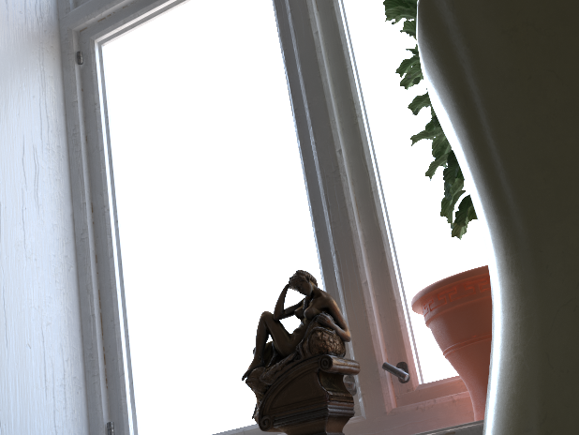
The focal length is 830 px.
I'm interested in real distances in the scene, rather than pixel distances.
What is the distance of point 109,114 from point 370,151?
2.51ft

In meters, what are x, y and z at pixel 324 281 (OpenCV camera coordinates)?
(0.07, 0.13, 1.62)

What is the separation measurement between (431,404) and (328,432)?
0.63ft

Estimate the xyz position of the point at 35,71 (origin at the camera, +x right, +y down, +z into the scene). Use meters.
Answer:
(-0.62, -0.35, 2.02)

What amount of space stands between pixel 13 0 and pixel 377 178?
1.04m

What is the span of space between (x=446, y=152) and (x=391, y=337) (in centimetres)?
35

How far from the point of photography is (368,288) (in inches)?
60.8

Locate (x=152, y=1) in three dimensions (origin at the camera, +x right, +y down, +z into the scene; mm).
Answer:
(-337, -530, 2045)

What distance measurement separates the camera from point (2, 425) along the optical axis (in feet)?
5.26

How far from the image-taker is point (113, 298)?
189 centimetres

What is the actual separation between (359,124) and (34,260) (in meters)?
0.77

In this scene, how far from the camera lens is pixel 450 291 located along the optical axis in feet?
4.01

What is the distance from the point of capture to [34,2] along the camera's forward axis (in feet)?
6.89

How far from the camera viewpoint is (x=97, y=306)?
1.89 meters

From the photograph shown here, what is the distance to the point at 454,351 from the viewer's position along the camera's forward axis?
1.24 metres

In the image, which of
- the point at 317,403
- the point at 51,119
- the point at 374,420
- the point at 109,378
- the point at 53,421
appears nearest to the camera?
the point at 317,403

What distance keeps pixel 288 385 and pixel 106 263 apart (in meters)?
0.70

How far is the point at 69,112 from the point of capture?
2065 millimetres

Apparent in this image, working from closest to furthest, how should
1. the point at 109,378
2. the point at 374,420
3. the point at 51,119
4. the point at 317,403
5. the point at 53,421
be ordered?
the point at 317,403 < the point at 374,420 < the point at 53,421 < the point at 109,378 < the point at 51,119

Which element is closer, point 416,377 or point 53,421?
point 416,377

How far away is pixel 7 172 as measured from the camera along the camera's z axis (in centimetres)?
183

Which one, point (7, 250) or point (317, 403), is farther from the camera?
point (7, 250)

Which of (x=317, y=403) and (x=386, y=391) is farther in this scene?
(x=386, y=391)
